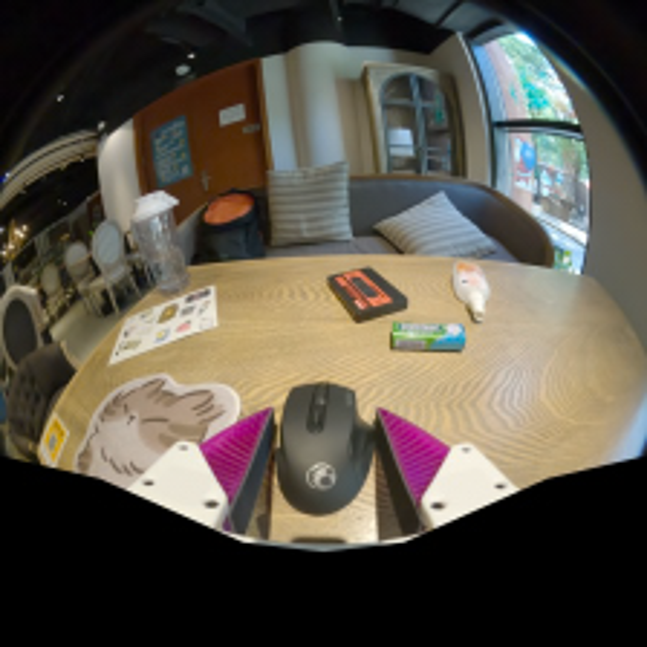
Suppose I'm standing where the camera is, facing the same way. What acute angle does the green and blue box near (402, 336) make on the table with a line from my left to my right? 12 deg
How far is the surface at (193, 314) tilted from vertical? 89 deg
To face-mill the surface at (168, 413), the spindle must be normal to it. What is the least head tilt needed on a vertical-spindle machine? 1 deg
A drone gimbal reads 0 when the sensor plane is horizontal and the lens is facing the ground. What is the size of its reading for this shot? 54 deg
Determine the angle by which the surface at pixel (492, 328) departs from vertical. 90 deg
